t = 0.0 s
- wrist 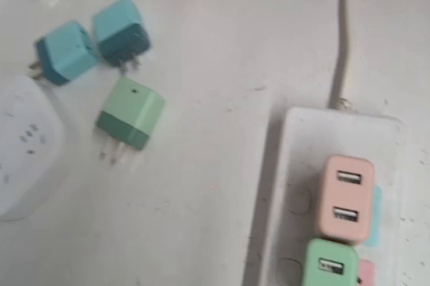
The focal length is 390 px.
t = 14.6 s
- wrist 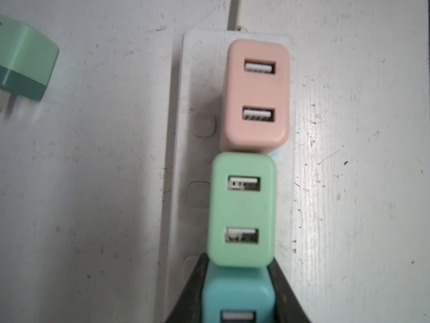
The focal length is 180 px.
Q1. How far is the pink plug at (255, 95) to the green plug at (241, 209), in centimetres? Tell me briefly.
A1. About 4.1 cm, straight-line.

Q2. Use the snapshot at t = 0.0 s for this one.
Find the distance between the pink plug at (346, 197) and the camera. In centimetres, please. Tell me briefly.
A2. Somewhere near 20.6 cm.

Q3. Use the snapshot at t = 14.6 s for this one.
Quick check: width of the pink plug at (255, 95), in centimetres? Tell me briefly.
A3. Probably around 2.6 cm.

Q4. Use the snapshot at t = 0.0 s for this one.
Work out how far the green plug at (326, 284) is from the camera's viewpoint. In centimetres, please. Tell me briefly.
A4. Around 19.6 cm.

